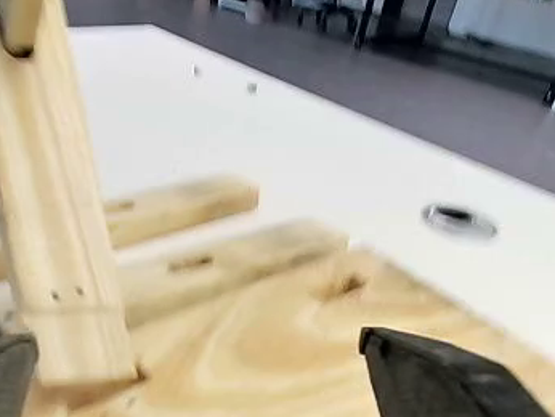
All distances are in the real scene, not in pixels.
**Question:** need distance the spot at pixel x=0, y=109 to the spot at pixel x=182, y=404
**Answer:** It comes to 126 millimetres.

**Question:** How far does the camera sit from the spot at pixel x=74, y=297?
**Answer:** About 155 millimetres.

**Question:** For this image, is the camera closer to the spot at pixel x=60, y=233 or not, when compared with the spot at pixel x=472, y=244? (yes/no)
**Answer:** Yes

